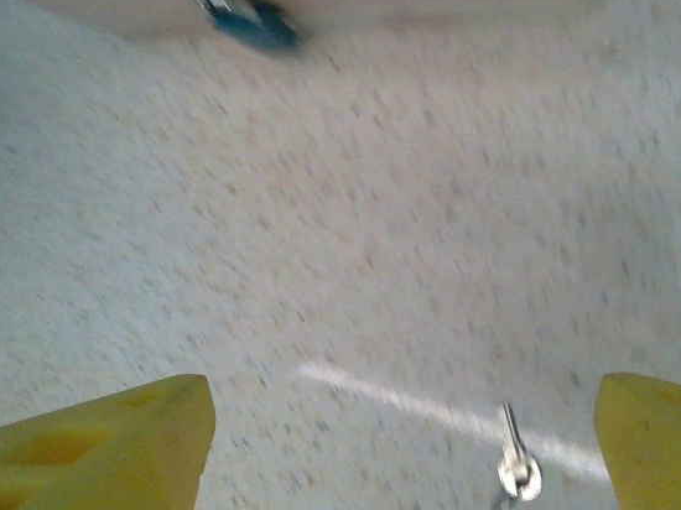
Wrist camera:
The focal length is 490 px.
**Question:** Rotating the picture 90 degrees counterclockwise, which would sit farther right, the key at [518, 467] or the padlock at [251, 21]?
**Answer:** the key

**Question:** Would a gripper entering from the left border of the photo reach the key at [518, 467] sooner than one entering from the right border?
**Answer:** no

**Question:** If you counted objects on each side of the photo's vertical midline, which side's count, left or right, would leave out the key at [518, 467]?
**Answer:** left

